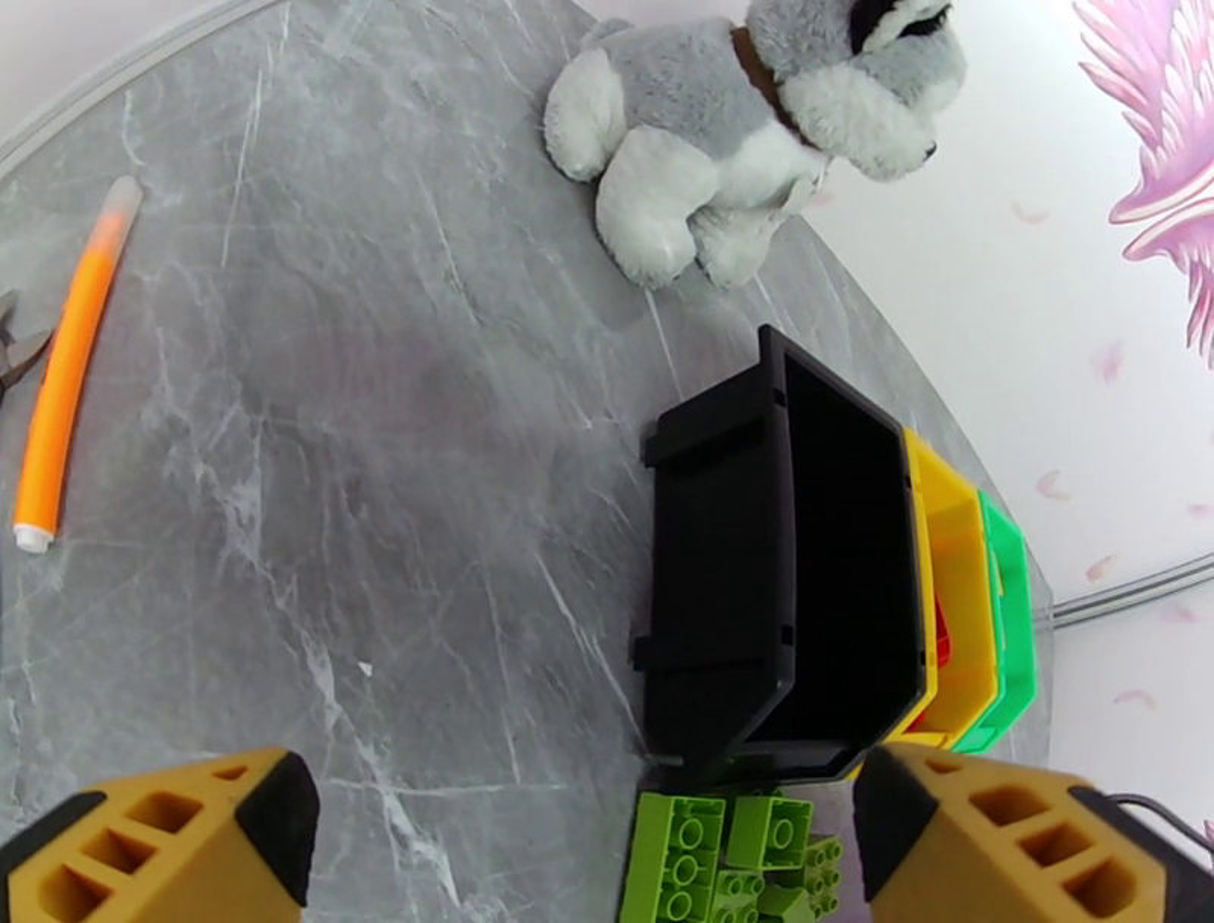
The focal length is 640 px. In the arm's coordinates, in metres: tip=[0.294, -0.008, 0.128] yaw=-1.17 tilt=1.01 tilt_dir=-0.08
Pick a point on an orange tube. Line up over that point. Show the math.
Orange tube: at (67, 386)
Spot straight below the gripper: (364, 740)
Error right in the picture ≈ -0.118 m
Error up in the picture ≈ 0.089 m
Picture right, in the arm's axes = (cos(yaw), sin(yaw)) = (cos(-1.17), sin(-1.17)) = (0.390, -0.921)
Picture up, in the arm's axes = (-sin(yaw), cos(yaw)) = (0.921, 0.390)
Move = error right × picture right + error up × picture up = -0.118 × (0.390, -0.921) + 0.089 × (0.921, 0.390) = (0.036, 0.143) m
Target = tip + move = (0.294, -0.008) + (0.036, 0.143) = (0.330, 0.135) m
Length of the move = √(0.036² + 0.143²) = 0.147 m
Lined up to begin with (within 0.02 m)? 0.147 ≥ 0.02, so no
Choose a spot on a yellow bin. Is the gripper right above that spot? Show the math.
Yellow bin: at (958, 609)
Spot straight below the gripper: (364, 740)
Error right in the picture ≈ 0.342 m
Error up in the picture ≈ 0.059 m
Picture right, in the arm's axes = (cos(yaw), sin(yaw)) = (cos(-1.17), sin(-1.17)) = (0.390, -0.921)
Picture up, in the arm's axes = (-sin(yaw), cos(yaw)) = (0.921, 0.390)
Move = error right × picture right + error up × picture up = 0.342 × (0.390, -0.921) + 0.059 × (0.921, 0.390) = (0.188, -0.292) m
Target = tip + move = (0.294, -0.008) + (0.188, -0.292) = (0.482, -0.300) m
Length of the move = √(0.188² + (-0.292)²) = 0.347 m
Lined up (within 0.02 m)? 0.347 ≥ 0.02, so no
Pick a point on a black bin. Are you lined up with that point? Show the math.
Black bin: at (712, 579)
Spot straight below the gripper: (364, 740)
Error right in the picture ≈ 0.118 m
Error up in the picture ≈ 0.062 m
Picture right, in the arm's axes = (cos(yaw), sin(yaw)) = (cos(-1.17), sin(-1.17)) = (0.390, -0.921)
Picture up, in the arm's axes = (-sin(yaw), cos(yaw)) = (0.921, 0.390)
Move = error right × picture right + error up × picture up = 0.118 × (0.390, -0.921) + 0.062 × (0.921, 0.390) = (0.103, -0.084) m
Target = tip + move = (0.294, -0.008) + (0.103, -0.084) = (0.397, -0.092) m
Length of the move = √(0.103² + (-0.084)²) = 0.133 m
Lined up (within 0.02 m)? 0.133 ≥ 0.02, so no
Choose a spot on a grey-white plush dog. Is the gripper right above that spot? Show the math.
Grey-white plush dog: at (727, 135)
Spot straight below the gripper: (364, 740)
Error right in the picture ≈ 0.099 m
Error up in the picture ≈ 0.252 m
Picture right, in the arm's axes = (cos(yaw), sin(yaw)) = (cos(-1.17), sin(-1.17)) = (0.390, -0.921)
Picture up, in the arm's axes = (-sin(yaw), cos(yaw)) = (0.921, 0.390)
Move = error right × picture right + error up × picture up = 0.099 × (0.390, -0.921) + 0.252 × (0.921, 0.390) = (0.271, 0.007) m
Target = tip + move = (0.294, -0.008) + (0.271, 0.007) = (0.565, -0.001) m
Length of the move = √(0.271² + 0.007²) = 0.271 m
Lined up (within 0.02 m)? 0.271 ≥ 0.02, so no
